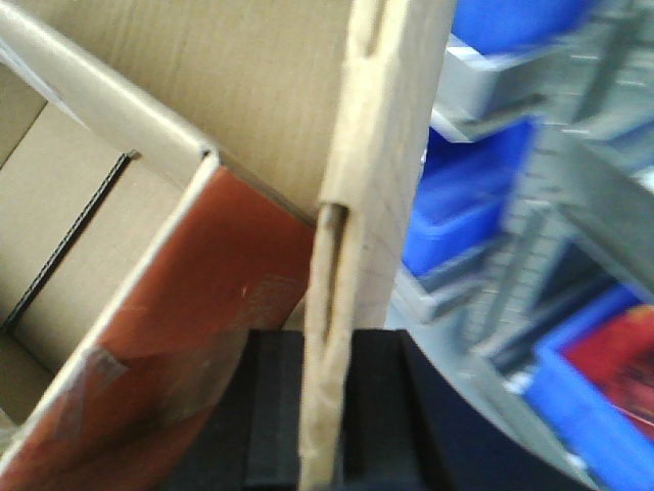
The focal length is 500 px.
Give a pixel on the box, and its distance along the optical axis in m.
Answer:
(236,91), 0.297 m

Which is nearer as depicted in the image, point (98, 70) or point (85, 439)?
point (85, 439)

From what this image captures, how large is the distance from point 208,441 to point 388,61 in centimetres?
6.9

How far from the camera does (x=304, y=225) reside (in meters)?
0.18

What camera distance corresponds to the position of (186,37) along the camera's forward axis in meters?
0.31

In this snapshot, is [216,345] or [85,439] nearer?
[85,439]

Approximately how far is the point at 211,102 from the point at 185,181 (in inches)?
2.03

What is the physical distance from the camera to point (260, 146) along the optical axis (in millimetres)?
287

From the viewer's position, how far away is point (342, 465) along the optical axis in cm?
7.4

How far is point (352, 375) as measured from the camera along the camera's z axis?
0.09 m

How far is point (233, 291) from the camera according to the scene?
0.525 ft

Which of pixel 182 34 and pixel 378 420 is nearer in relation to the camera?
pixel 378 420

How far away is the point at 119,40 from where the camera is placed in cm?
31.6

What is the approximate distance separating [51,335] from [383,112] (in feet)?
0.96

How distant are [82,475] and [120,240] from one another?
7.14 inches

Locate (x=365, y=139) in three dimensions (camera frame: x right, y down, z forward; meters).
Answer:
(0.006, -0.015, 0.085)

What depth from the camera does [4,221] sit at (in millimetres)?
330

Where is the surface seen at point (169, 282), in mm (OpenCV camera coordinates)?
(-40, 14, 129)
